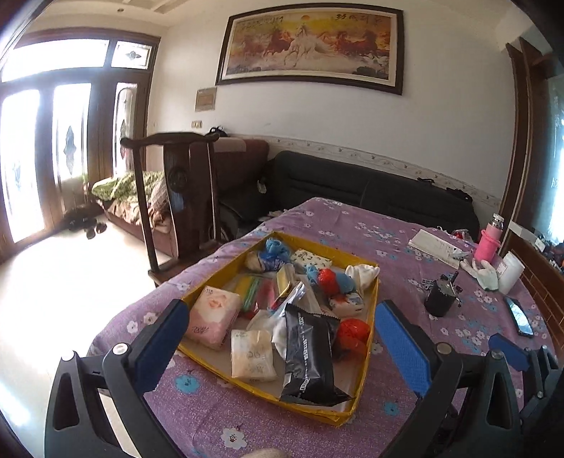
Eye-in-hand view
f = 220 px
Query: Would you say the orange-red ball at pixel 353,332 or the patterned tissue pack at pixel 312,258 is farther from the camera? Use a full sentence.
Result: As for the orange-red ball at pixel 353,332 and the patterned tissue pack at pixel 312,258, the farther away is the patterned tissue pack.
Query: Compare the depth of the cream wrapped packet at pixel 251,356 and the spot at 216,96; which is closer to the camera? Use a full sentence.
Result: Of the cream wrapped packet at pixel 251,356 and the spot at 216,96, the lower depth value goes to the cream wrapped packet at pixel 251,356.
Query: how far away is the black foil packet at pixel 308,357 from the camera in this shot
Roughly is fine. Use a full sentence.
Result: From the viewpoint of this photo, the black foil packet at pixel 308,357 is 0.2 meters away.
Query: Pick the nearer of the spot at 435,172 and the pink tissue pack at pixel 212,317. Use a full sentence.
Result: In the comparison between the spot at 435,172 and the pink tissue pack at pixel 212,317, the closer to the camera is the pink tissue pack at pixel 212,317.
Query: What is the depth value of the spot at 222,192? Roughly is fine. Tell me briefly.
Result: The spot at 222,192 is at a depth of 1.6 meters.
Query: Say which is more distant from the camera: the spot at 410,122 or the spot at 161,129. Use a full sentence.
Result: When the spot at 410,122 and the spot at 161,129 are compared by camera distance, the farther is the spot at 161,129.
Query: distance camera the spot at 201,177
Roughly is fine. Tell me briefly.
Result: The spot at 201,177 is at a depth of 1.3 meters.
